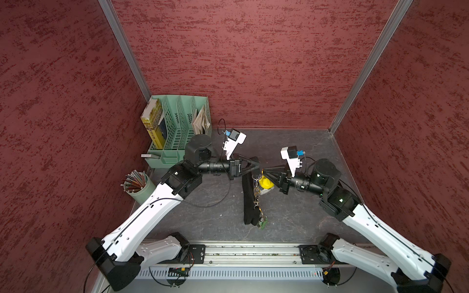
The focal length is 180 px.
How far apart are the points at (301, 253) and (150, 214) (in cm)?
65.0
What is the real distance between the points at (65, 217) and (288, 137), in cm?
112.5
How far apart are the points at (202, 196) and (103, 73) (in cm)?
70.0
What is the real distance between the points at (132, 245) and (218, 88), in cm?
84.1
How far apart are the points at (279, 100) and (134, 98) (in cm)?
82.2
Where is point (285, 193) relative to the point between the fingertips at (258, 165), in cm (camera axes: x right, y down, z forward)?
8.5, 8.9, -1.0
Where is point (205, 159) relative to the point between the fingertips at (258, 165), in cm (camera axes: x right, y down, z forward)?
-15.4, -2.5, -7.7
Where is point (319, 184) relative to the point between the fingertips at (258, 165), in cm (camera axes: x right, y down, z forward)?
17.2, 5.1, -5.7
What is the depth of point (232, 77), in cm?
96.6
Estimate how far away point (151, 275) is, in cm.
70.8
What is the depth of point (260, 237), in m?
0.803
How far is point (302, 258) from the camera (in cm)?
74.2
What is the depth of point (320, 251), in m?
0.667
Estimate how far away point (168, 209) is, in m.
0.454
